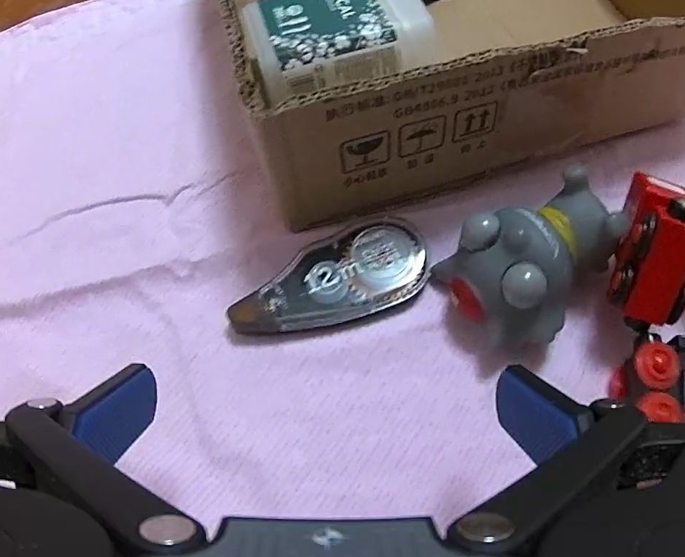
- How much larger is the depth of the tape dispenser at (333, 278) than that of pixel (299, 138)?
- 3.1 cm
- When you look at this photo, can you tell me which of the two, the pink cloth at (79, 160) or pixel (38, 288), is positioned farther away from the camera that took it?
a) the pink cloth at (79, 160) b) pixel (38, 288)
- a
- Please report the distance between the lens and pixel (617, 17).
a) 17.0 cm b) 28.8 cm
- b
- Is pixel (250, 83) located more distant from the camera compared to pixel (378, 167)?
a) No b) Yes
- a
- Between pixel (162, 447) and pixel (559, 500), what's closest to the camera?
a) pixel (559, 500) b) pixel (162, 447)
- a
